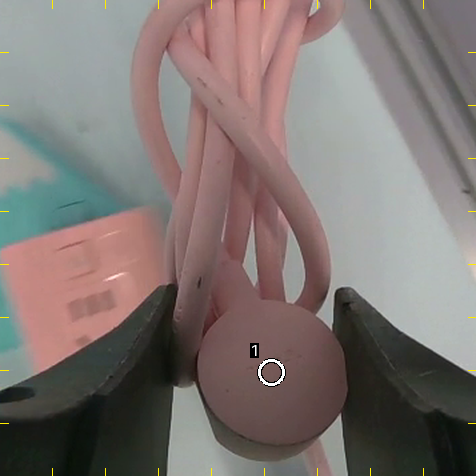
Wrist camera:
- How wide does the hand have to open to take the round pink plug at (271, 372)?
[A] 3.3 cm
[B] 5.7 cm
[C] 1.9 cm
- [A]
